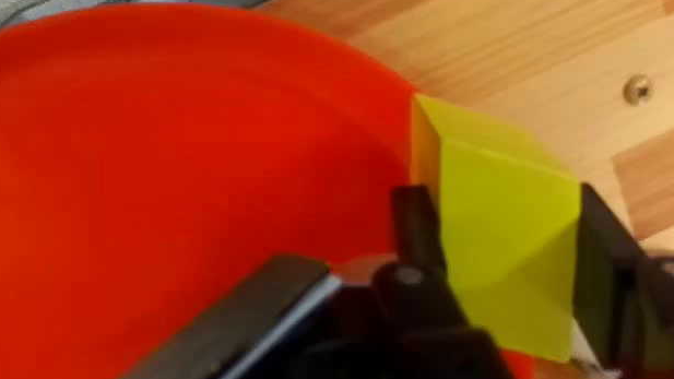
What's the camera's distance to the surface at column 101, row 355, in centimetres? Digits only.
21.8
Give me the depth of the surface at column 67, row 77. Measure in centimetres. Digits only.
18.8
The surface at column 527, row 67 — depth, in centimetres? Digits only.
20.5
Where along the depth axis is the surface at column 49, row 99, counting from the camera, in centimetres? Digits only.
19.0
